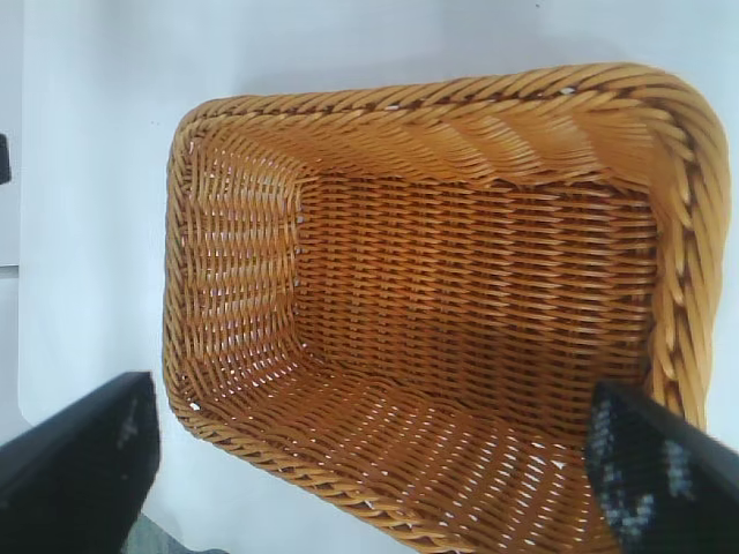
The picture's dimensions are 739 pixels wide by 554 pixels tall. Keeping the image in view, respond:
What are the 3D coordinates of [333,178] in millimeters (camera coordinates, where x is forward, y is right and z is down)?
(365, -27, -56)

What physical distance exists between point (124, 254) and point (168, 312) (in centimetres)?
20.7

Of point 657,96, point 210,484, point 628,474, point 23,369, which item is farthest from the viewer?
point 23,369

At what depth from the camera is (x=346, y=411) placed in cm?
33.1

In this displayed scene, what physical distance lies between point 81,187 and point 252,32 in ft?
0.874

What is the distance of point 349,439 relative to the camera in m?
0.307

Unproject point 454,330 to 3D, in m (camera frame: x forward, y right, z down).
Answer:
(0.320, 0.042, 0.034)

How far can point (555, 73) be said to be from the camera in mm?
199

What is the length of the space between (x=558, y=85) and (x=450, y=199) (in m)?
0.123

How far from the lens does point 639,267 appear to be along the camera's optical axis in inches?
10.28

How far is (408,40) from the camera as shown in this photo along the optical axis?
333 millimetres

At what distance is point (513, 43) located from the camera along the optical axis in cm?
29.7

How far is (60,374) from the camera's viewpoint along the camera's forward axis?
2.042ft

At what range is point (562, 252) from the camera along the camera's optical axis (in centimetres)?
28.0

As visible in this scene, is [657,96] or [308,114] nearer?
[657,96]

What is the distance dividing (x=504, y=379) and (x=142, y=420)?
0.222 m

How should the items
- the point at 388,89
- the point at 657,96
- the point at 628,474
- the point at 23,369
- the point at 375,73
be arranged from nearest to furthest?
the point at 628,474 < the point at 657,96 < the point at 388,89 < the point at 375,73 < the point at 23,369

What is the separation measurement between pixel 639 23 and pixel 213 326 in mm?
279

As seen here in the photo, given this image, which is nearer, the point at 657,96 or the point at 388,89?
the point at 657,96

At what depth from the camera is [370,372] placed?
358mm

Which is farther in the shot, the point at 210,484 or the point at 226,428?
the point at 210,484

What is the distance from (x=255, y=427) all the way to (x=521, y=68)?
23.6 centimetres

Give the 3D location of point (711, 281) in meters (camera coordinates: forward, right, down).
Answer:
(0.171, 0.096, 0.004)
